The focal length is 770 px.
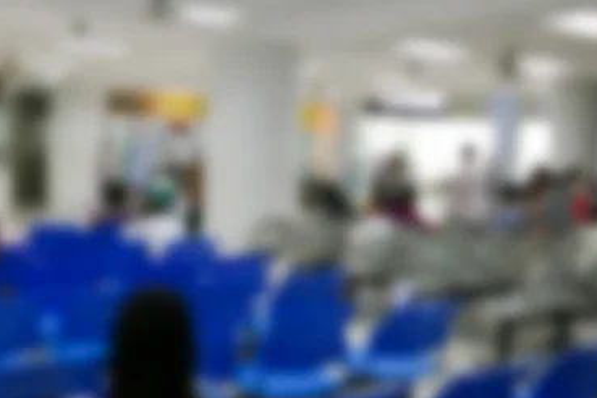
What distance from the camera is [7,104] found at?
1613cm

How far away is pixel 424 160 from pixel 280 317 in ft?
65.3

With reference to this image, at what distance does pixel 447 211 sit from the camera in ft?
34.9

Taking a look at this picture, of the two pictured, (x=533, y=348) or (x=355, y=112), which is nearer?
(x=533, y=348)

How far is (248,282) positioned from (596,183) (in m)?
9.00

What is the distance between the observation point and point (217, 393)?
1.87 metres

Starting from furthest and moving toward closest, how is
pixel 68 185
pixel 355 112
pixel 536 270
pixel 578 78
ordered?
pixel 355 112 > pixel 68 185 > pixel 578 78 > pixel 536 270

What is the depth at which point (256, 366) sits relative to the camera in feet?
11.3

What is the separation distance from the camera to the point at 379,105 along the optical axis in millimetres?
21985

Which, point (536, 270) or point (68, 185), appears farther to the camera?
point (68, 185)

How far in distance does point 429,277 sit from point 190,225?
15.9 feet

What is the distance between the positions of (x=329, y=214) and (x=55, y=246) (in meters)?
3.61

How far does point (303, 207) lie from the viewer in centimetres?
1115

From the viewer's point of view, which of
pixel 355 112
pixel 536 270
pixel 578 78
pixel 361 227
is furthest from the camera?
pixel 355 112

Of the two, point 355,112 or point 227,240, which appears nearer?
point 227,240

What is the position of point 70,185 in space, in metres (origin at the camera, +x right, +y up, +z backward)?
(-5.07, 0.31, -16.75)

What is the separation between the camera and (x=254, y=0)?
7.82 m

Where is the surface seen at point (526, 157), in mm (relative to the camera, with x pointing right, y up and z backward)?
(6072, 1094, -20986)

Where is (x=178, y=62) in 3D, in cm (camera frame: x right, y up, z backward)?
(-224, 255, -1427)

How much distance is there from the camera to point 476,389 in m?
2.44

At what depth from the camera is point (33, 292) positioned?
4681 mm

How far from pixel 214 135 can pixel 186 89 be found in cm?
1103

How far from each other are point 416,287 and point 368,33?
12.2 ft
